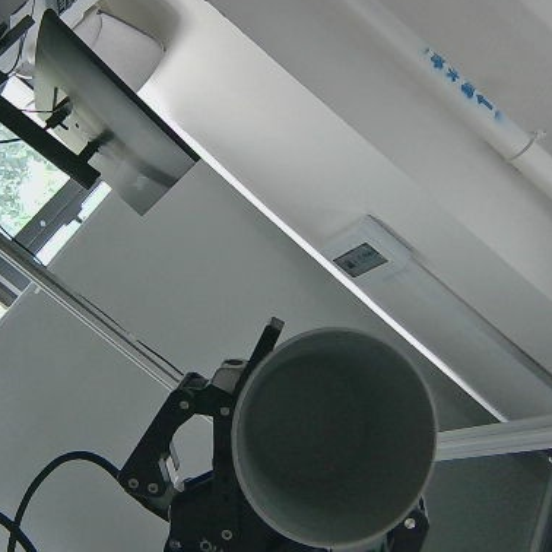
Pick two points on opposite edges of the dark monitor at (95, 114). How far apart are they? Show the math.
Physical size ≈ 31.1 cm
Edges: (37, 56), (168, 187)
Size in the image = √((168 - 37)² + (187 - 56)²) = 185 px
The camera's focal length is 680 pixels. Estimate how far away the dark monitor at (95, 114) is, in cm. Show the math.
Depth = focal length · physical size / size in the image = 680 · 31.1 / 185 = 114.3 cm
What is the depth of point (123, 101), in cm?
102.6
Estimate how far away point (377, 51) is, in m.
2.495
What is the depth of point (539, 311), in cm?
252.8
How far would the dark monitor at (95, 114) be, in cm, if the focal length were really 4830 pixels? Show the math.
Depth = focal length · physical size / size in the image = 4830 · 31.1 / 185 = 812.0 cm
